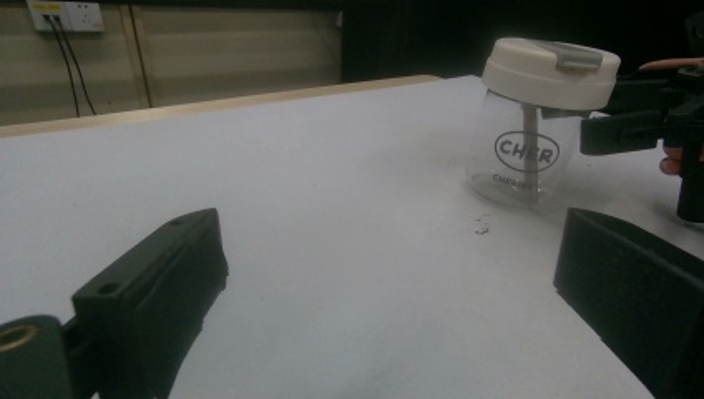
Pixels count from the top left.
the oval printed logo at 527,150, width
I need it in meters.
Looks like 0.028 meters.

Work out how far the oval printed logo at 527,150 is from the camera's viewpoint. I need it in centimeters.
Roughly 25.8 centimeters from the viewpoint.

